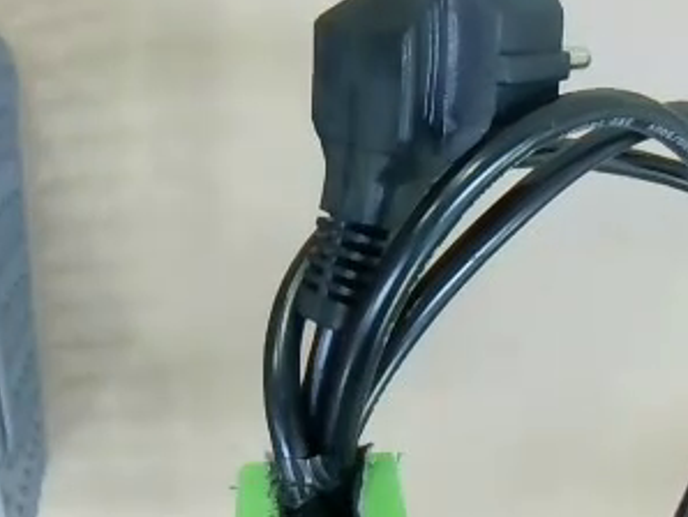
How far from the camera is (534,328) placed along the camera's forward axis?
1.230ft

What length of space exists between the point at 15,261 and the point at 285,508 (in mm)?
195

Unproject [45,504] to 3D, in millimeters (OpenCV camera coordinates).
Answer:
(-138, 112, 358)

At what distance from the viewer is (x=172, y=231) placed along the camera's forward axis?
1.101 feet

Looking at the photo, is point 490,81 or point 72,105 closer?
point 490,81

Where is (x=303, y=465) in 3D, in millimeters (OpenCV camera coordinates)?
(-7, 36, 142)

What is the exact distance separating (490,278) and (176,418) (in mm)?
151

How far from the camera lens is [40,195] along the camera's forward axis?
1.057ft

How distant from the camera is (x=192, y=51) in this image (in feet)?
1.043

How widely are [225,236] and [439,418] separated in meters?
0.131

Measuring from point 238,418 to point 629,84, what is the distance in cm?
22.7

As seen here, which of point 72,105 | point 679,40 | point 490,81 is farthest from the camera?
point 679,40

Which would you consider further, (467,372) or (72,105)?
(467,372)

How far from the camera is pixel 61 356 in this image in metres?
0.341

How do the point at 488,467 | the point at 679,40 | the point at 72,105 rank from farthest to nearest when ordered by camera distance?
1. the point at 488,467
2. the point at 679,40
3. the point at 72,105

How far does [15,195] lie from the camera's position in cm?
29.9

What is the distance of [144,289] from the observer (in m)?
0.340

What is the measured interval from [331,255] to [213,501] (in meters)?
0.266

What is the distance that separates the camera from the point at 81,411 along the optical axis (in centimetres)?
34.9

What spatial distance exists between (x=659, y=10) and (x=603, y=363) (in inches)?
6.58

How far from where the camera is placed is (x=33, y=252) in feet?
1.074

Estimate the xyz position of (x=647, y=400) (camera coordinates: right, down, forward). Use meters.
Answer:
(0.153, 0.070, 0.398)
